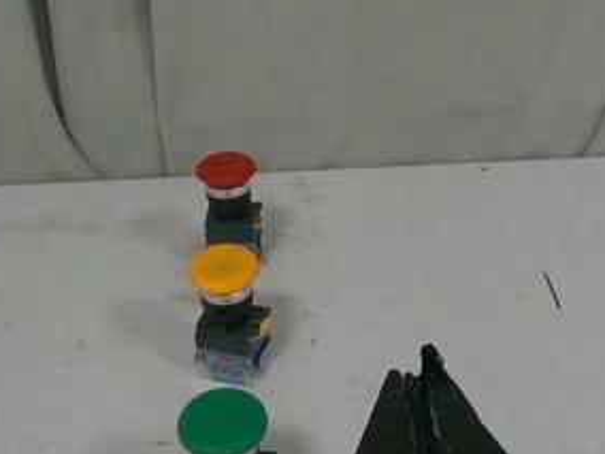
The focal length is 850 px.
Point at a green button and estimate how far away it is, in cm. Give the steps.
Location: (222, 425)
Edges: (177, 424), (267, 424)
Size in the image = 267 - 177 = 90 px
Actual size ≈ 3.7 cm
Depth = focal length * actual size / size in the image = 850 * 3.7 / 90 = 34.9 cm
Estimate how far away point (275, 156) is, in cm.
66.4
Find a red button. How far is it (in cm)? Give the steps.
Location: (229, 169)
Edges: (197, 171), (254, 171)
Size in the image = 254 - 197 = 57 px
Actual size ≈ 3.6 cm
Depth = focal length * actual size / size in the image = 850 * 3.6 / 57 = 53.7 cm
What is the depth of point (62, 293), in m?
0.555
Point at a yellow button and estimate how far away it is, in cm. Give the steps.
Location: (222, 269)
Edges: (190, 269), (258, 269)
Size in the image = 258 - 190 = 68 px
Actual size ≈ 3.6 cm
Depth = focal length * actual size / size in the image = 850 * 3.6 / 68 = 45.0 cm
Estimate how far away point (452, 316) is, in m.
0.525
